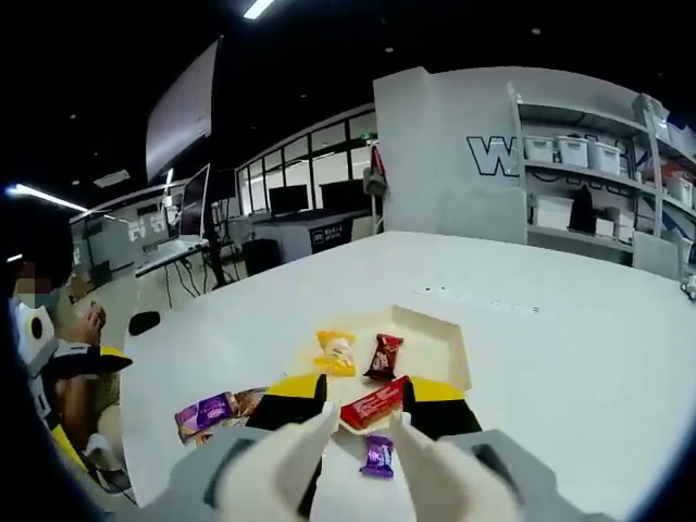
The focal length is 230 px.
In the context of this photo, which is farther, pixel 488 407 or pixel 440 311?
pixel 440 311

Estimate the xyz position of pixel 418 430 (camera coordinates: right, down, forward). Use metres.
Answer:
(0.020, 0.054, 0.064)

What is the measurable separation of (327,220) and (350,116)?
2260 mm

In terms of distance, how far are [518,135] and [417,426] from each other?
209.2 centimetres

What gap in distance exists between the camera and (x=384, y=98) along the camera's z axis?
224.4 cm

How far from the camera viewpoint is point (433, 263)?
0.630 m

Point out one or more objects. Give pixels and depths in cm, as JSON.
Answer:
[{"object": "small purple candy", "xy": [377, 456], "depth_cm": 14.6}, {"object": "yellow packet", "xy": [335, 352], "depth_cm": 26.5}, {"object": "dark red packet", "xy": [384, 356], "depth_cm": 25.9}]

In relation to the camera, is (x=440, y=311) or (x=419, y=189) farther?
(x=419, y=189)

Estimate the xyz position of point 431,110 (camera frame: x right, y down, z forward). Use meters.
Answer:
(0.801, -1.863, 2.053)

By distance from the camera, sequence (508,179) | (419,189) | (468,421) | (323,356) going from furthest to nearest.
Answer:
(419,189)
(508,179)
(323,356)
(468,421)

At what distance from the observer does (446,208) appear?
3.574ft

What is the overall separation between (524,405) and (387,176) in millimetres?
2769

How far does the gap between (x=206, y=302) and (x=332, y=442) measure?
1.595 ft

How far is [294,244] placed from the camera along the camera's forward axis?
2.329m

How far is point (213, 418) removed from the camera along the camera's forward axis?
16.8cm

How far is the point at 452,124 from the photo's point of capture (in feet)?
6.668

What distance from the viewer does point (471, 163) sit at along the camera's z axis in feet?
6.924

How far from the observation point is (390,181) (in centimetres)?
260.2
